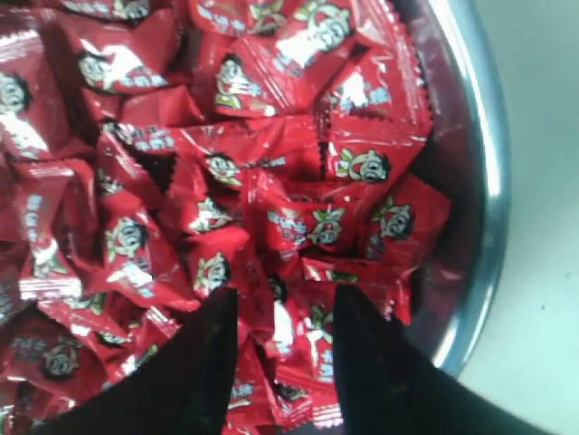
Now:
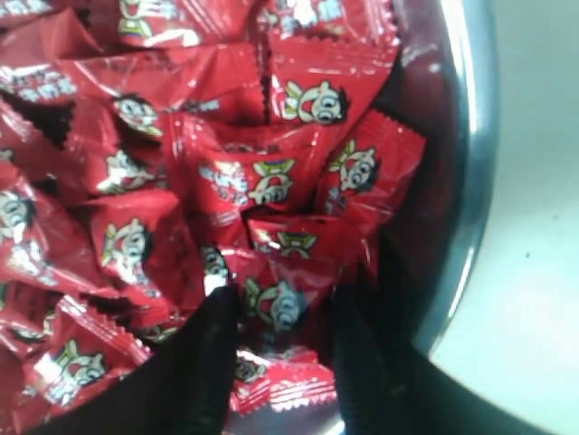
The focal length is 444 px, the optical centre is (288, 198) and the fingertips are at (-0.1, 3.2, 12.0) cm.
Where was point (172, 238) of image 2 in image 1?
[245, 269]
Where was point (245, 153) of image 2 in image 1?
[306, 202]
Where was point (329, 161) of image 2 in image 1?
[372, 213]
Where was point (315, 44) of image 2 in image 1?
[365, 121]
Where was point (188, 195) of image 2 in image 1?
[258, 234]
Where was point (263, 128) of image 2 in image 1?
[321, 183]
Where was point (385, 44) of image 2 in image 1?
[421, 124]
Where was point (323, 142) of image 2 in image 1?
[367, 197]
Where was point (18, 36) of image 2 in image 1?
[140, 102]
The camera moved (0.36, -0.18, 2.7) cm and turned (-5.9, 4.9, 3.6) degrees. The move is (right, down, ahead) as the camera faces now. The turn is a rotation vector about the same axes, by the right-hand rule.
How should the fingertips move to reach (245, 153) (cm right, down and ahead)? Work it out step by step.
Match in image 1: (306, 202)
Lens distortion: small
Without the rotation = (306, 202) rotated by (5.9, -4.9, -3.6) degrees = (267, 156)
Shift in x = 267 - 245 = 22 px
Pixels from centre = 267 - 288 = -21 px
Depth = (focal length * move right - pixels from centre * move ahead) / shift = (444 * 0.36 - (-21) * 2.7) / 22 = (159.84 - (-56.7)) / 22 = 216.54 / 22 = 9.8 cm
Right of the camera = (x - centre x) * depth / focal length = (245 - 288) * 9.8 / 444 = -0.9 cm
Down from the camera = (y - centre y) * depth / focal length = (153 - 198) * 9.8 / 444 = -1.0 cm
From the fingertips = (right, down, depth) - fingertips = (-0.9, -1.0, 9.8) - (-0.1, 3.2, 12.0) = (-0.8, -4.2, -2.2) cm
Would the fingertips close on that exact spot? no
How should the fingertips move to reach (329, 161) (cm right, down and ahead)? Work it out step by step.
Match in image 1: (372, 213)
Lens distortion: small
Without the rotation = (372, 213) rotated by (5.9, -4.9, -3.6) degrees = (333, 163)
Shift in x = 333 - 329 = 4 px, too small to triangulate
Estimated depth: about 12.3 cm
Right of the camera = (x - centre x) * depth / focal length = (329 - 288) * 12.3 / 444 = 1.1 cm
Down from the camera = (y - centre y) * depth / focal length = (161 - 198) * 12.3 / 444 = -1.0 cm
From the fingertips = (right, down, depth) - fingertips = (1.1, -1.0, 12.3) - (-0.1, 3.2, 12.0) = (1.2, -4.2, 0.3) cm
Would the fingertips close on that exact spot? no
